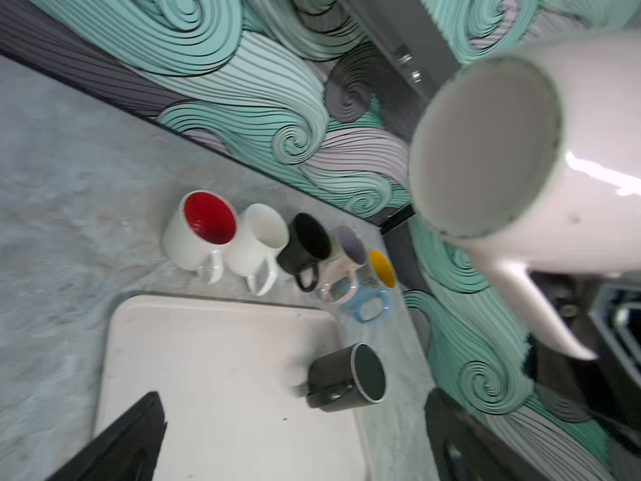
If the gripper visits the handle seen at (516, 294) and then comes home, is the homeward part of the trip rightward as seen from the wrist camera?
No.
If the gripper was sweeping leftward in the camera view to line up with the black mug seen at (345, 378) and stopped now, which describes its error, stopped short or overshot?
Overshot.
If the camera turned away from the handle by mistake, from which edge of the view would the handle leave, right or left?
Right.
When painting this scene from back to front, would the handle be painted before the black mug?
No.
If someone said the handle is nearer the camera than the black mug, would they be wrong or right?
Right.
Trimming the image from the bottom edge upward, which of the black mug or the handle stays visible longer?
The handle.
